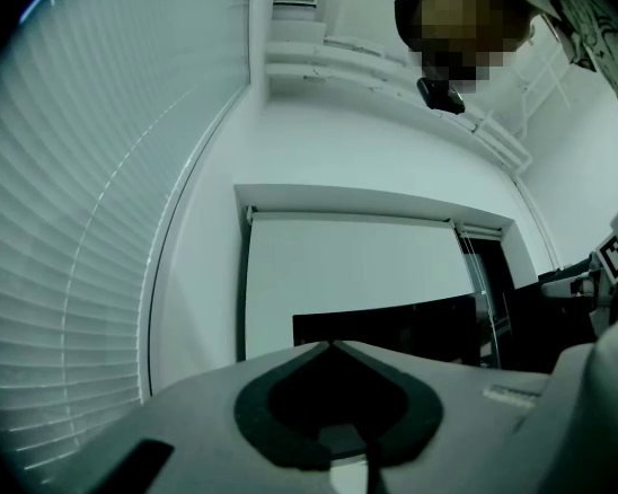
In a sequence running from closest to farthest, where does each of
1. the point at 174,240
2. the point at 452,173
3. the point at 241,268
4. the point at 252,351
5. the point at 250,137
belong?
the point at 174,240
the point at 252,351
the point at 241,268
the point at 250,137
the point at 452,173

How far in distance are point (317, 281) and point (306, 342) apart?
39.1cm

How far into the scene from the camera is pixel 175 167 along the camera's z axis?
13.92 inches

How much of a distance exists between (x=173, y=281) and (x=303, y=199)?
0.633 meters

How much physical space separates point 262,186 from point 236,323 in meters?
0.600

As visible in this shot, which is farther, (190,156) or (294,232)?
(294,232)

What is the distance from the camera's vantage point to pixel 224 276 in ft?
1.994

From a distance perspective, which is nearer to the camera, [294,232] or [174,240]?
[174,240]

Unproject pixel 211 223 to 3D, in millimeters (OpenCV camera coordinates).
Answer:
(-312, -77, 513)

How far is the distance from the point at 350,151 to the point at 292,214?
1.648 feet

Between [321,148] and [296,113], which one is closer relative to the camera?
[321,148]

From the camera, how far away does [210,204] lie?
50.3 centimetres

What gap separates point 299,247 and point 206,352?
52.9 cm

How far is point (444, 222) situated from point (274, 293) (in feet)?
3.725

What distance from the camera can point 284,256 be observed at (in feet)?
2.408

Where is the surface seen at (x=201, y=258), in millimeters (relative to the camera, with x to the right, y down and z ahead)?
(-307, 30, 448)

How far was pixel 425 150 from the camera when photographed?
1.077 m

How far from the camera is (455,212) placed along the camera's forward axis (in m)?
0.882

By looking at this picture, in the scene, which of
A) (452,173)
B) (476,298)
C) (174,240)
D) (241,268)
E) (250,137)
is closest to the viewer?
(174,240)

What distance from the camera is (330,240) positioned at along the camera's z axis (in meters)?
0.788

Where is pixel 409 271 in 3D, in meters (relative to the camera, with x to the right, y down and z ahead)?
(0.500, 0.116, 0.754)

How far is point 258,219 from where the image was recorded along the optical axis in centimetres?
80.9

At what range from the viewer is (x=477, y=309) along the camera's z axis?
0.352 meters
